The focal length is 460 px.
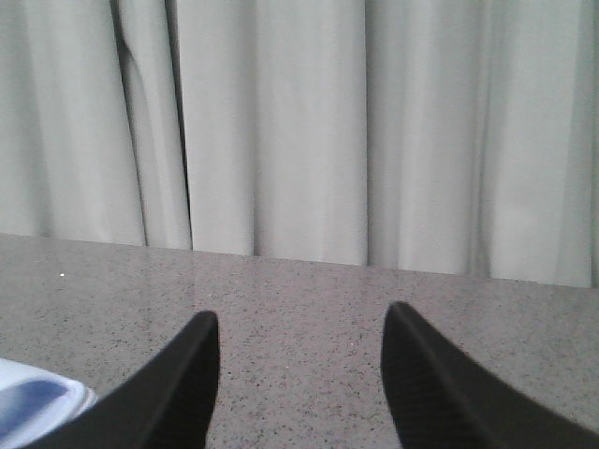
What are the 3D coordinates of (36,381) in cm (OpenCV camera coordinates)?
(-15.4, 9.6, 26.7)

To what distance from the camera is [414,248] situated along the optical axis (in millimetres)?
649

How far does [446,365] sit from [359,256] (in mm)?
585

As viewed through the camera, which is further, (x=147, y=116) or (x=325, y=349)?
(x=147, y=116)

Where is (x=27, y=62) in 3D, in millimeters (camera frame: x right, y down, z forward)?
(-414, -229, 694)

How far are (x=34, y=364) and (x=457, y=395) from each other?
450 millimetres

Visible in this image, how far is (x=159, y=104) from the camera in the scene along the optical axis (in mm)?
645

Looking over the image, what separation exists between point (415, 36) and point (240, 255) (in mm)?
385

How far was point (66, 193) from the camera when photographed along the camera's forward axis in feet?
2.40

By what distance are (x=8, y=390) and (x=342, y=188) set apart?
460mm

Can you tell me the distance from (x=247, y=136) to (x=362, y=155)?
0.546ft

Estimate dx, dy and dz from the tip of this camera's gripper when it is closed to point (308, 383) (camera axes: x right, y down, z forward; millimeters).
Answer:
(4, 116, 284)

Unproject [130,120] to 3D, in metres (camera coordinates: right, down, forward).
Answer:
(-0.254, -0.139, 0.679)

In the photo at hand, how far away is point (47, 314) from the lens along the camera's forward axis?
0.51m

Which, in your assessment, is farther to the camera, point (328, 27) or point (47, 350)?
point (328, 27)

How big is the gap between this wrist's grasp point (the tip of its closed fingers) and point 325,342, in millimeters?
362

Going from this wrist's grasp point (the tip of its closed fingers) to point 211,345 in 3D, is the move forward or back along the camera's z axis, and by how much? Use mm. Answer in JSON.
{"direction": "back", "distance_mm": 17}

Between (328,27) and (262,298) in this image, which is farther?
(328,27)

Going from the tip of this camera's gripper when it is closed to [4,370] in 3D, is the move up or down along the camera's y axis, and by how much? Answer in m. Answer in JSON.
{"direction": "down", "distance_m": 0.060}

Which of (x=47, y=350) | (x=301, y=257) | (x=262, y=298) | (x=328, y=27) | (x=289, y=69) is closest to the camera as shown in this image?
(x=47, y=350)

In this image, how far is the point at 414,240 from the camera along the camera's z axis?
2.119ft

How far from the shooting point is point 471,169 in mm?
619

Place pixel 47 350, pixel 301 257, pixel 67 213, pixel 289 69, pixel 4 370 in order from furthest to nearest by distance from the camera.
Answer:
pixel 67 213, pixel 301 257, pixel 289 69, pixel 47 350, pixel 4 370

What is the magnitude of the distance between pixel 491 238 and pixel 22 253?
0.67 meters

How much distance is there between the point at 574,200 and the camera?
59.0 cm

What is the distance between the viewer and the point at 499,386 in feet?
0.25

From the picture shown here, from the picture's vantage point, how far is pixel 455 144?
0.61m
